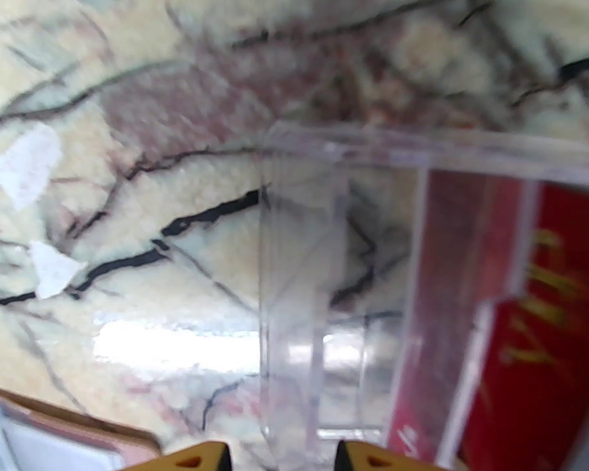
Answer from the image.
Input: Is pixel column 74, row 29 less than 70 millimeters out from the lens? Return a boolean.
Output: false
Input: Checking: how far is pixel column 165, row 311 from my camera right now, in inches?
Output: approx. 5.2 inches
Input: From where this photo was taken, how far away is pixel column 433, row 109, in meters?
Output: approx. 0.111 meters
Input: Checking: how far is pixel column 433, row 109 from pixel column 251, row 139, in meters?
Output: approx. 0.050 meters
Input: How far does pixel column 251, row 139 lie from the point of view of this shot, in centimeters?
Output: approx. 11.6 centimeters
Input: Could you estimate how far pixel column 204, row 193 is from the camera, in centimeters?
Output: approx. 12.1 centimeters
